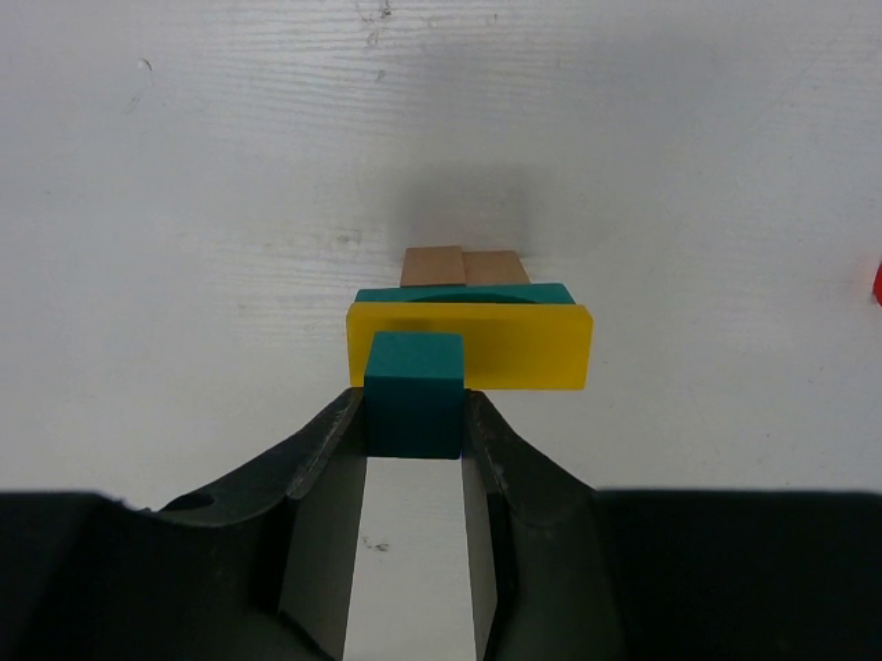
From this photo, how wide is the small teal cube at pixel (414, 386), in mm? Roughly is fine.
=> 25
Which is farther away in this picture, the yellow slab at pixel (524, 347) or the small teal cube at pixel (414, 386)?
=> yellow slab
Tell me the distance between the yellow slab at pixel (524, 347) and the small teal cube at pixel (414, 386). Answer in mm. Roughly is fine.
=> 46
